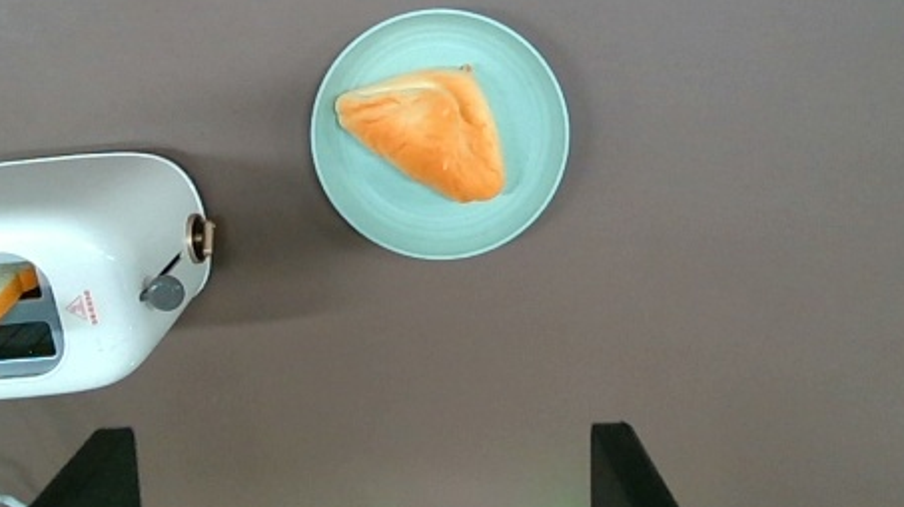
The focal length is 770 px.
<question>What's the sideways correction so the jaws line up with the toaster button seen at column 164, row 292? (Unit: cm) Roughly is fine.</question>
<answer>The left-right offset of the toaster button seen at column 164, row 292 with respect to the end effector is 16 cm left.</answer>
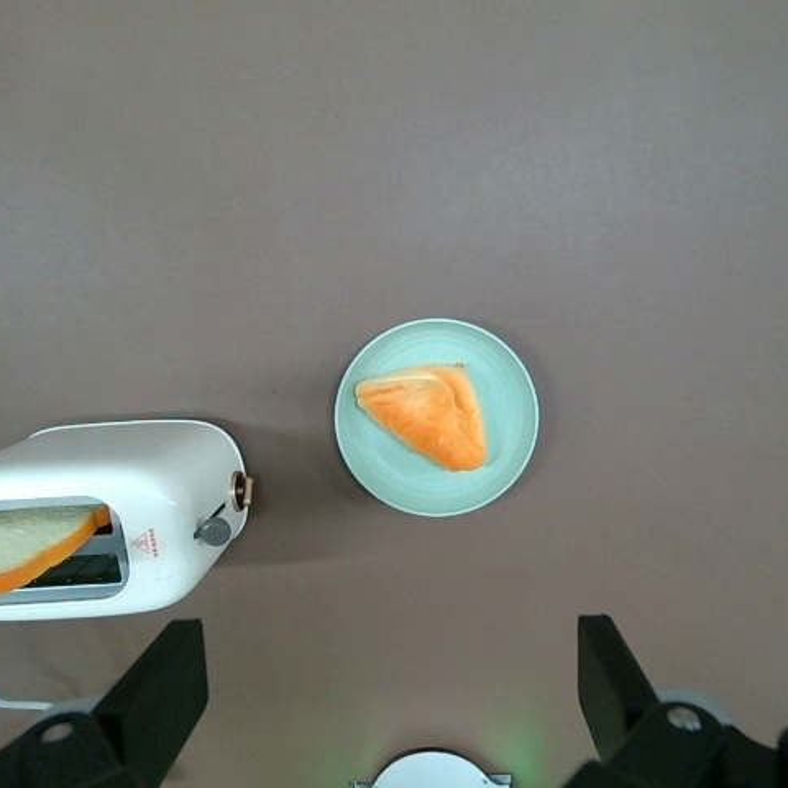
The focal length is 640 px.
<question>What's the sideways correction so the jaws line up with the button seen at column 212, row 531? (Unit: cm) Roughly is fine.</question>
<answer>The left-right offset of the button seen at column 212, row 531 with respect to the end effector is 17 cm left.</answer>
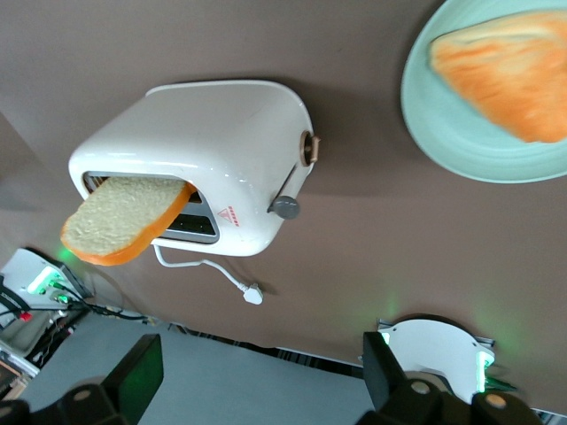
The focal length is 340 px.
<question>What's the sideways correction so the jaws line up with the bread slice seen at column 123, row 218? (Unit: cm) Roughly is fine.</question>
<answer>The left-right offset of the bread slice seen at column 123, row 218 with respect to the end effector is 14 cm left.</answer>
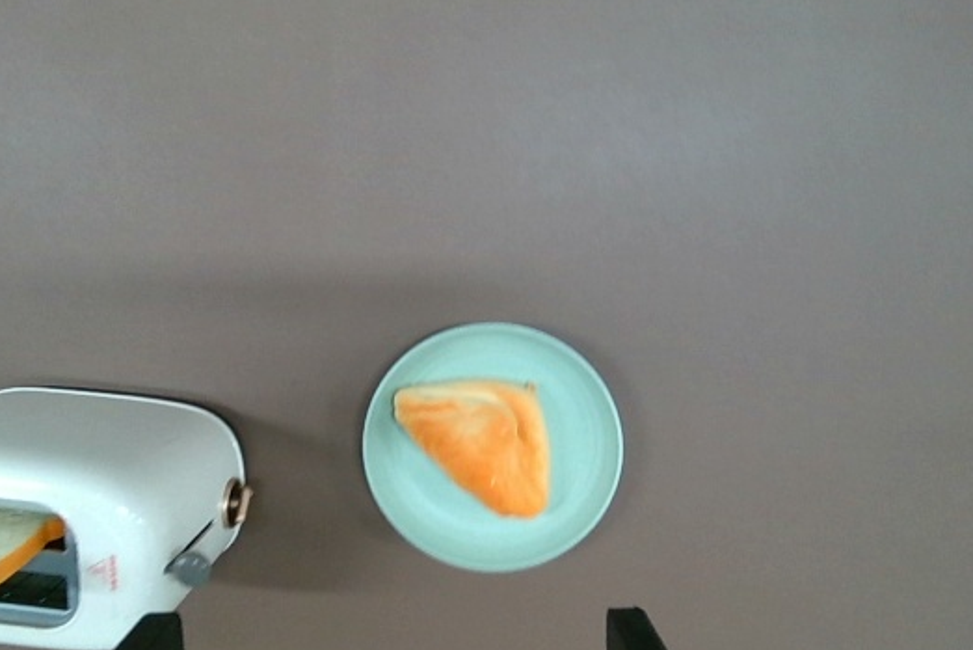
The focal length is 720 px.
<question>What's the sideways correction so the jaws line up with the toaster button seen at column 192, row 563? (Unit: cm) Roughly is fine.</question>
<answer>The left-right offset of the toaster button seen at column 192, row 563 with respect to the end effector is 15 cm left.</answer>
